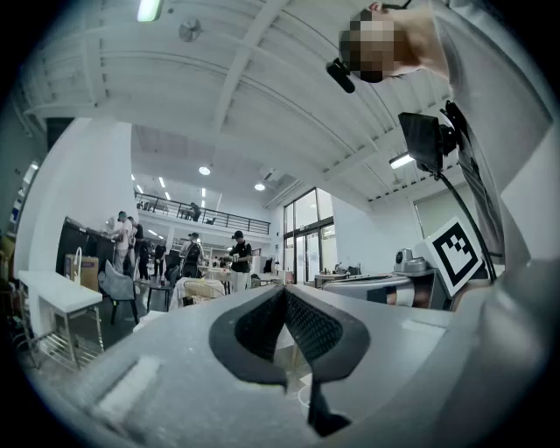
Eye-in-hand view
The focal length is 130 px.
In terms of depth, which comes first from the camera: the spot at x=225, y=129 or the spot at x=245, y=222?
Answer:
The spot at x=225, y=129
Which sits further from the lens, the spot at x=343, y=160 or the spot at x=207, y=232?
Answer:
The spot at x=207, y=232
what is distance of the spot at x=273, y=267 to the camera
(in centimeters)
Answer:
643cm
